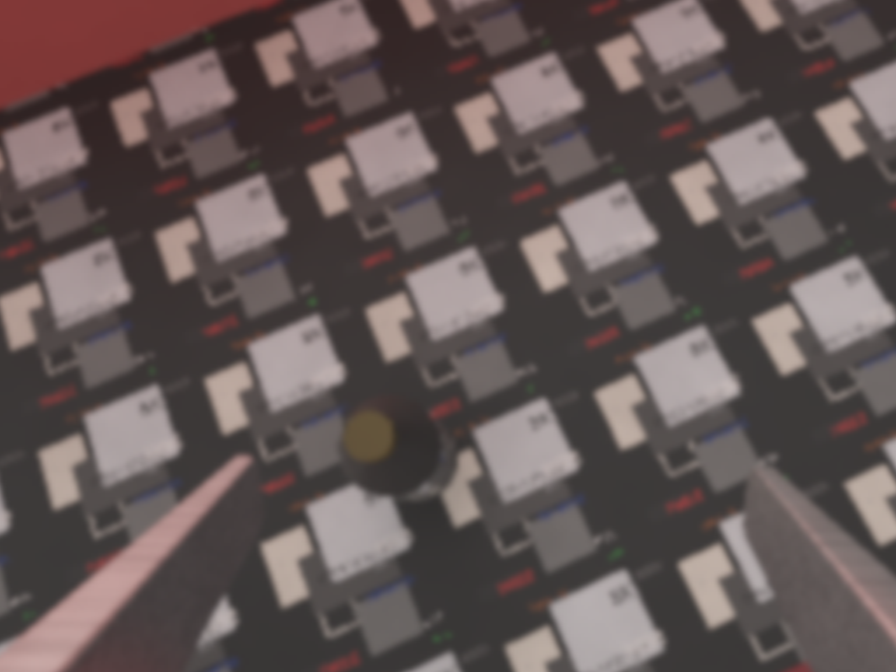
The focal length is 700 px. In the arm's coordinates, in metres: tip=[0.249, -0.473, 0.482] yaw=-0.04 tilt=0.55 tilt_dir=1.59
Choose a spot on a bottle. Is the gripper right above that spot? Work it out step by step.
Bottle: pixel (407, 453)
Where the gripper would land: (525, 506)
Gap right in the image ≈ -0.074 m
Gap up in the image ≈ 0.032 m
Image right, in the arm's axes = (cos(yaw), sin(yaw)) = (cos(-0.04), sin(-0.04)) = (0.999, -0.040)
Image up, in the arm's axes = (-sin(yaw), cos(yaw)) = (0.040, 0.999)
Move = gap right × image right + gap up × image up = -0.074 × (0.999, -0.040) + 0.032 × (0.040, 0.999) = (-0.073, 0.035) m
New position = tip + move = (0.249, -0.473) + (-0.073, 0.035) = (0.176, -0.438) m
Length of the move = √((-0.073)² + 0.035²) = 0.081 m
Lined up (within 0.02 m)? 0.081 ≥ 0.02, so no
